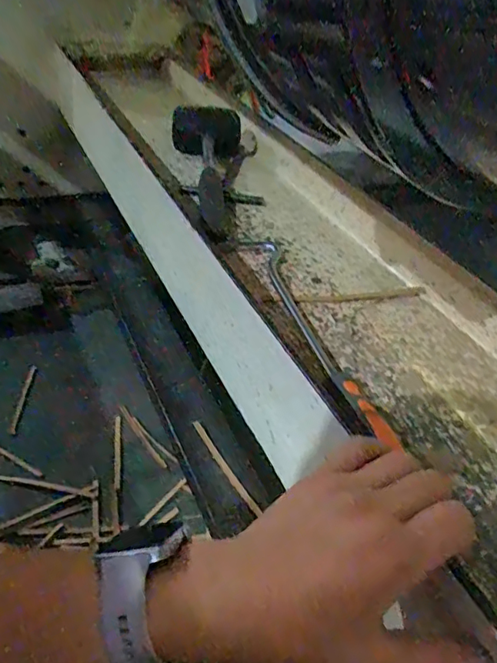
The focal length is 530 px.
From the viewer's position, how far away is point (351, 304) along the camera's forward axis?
19.97 inches

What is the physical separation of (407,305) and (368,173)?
0.657ft

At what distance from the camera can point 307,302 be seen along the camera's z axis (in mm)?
507

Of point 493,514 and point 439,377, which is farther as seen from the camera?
point 439,377

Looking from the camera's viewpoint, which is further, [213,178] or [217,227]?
[213,178]

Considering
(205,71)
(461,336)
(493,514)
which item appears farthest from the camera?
(205,71)

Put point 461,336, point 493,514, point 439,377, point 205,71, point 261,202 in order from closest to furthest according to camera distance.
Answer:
point 493,514 < point 439,377 < point 461,336 < point 261,202 < point 205,71

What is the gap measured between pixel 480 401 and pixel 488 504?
10.1 centimetres

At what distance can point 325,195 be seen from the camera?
70.5 cm

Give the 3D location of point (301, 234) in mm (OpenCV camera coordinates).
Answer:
(63, -115, 628)

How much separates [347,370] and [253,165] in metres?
0.445

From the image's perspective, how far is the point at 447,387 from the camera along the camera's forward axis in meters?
0.432

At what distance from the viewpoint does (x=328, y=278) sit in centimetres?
54.5

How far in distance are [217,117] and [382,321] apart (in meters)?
0.414

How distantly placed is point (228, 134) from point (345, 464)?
601 mm

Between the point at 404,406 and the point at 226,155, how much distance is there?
47.9 cm

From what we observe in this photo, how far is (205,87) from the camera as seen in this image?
1.018 meters

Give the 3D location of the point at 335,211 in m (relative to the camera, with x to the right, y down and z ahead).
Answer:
(0.111, -0.153, 0.674)

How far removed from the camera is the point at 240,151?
766mm

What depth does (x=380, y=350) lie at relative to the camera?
18.29 inches

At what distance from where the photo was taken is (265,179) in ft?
2.524

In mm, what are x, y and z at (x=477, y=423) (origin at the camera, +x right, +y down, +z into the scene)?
(174, 70, 402)

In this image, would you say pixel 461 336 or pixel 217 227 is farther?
pixel 217 227
